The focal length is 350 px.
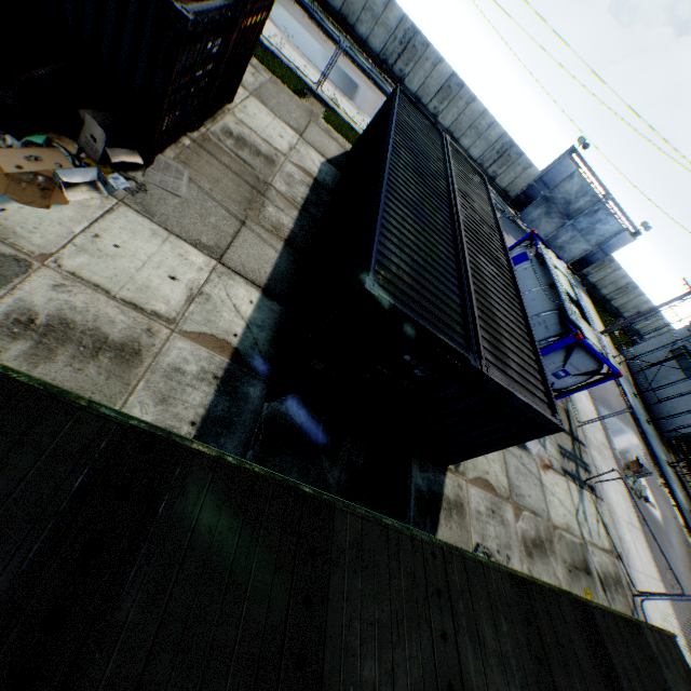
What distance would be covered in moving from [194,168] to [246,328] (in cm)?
451

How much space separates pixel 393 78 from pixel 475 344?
27.8 metres

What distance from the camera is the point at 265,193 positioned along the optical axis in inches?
384

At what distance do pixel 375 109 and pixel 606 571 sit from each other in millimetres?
24797

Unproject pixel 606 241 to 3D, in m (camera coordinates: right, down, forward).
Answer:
(24.65, -9.85, 32.66)

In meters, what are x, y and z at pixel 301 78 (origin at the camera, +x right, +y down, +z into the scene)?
(-1.95, -11.90, 15.38)

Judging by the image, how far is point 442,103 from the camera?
26.6 metres

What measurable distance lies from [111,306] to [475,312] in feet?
21.8

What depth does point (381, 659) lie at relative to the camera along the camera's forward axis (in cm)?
203

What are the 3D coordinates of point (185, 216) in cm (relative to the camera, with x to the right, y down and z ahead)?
(-351, -282, 755)

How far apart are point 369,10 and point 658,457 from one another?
34938 mm

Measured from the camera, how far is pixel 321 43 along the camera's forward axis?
2073cm

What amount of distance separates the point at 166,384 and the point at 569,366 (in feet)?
43.1

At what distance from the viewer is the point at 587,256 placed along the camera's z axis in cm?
3403

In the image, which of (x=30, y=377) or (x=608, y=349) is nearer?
(x=30, y=377)

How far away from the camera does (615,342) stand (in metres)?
32.1

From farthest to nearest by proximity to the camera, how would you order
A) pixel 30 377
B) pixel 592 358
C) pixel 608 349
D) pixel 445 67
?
pixel 608 349 → pixel 445 67 → pixel 592 358 → pixel 30 377

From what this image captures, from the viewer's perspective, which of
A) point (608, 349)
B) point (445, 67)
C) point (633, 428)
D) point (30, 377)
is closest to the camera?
point (30, 377)

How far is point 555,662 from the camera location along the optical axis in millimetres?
2910

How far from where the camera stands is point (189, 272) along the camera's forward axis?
22.7ft

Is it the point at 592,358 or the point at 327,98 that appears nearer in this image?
the point at 592,358

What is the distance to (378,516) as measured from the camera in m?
2.63

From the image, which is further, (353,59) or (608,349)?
(608,349)
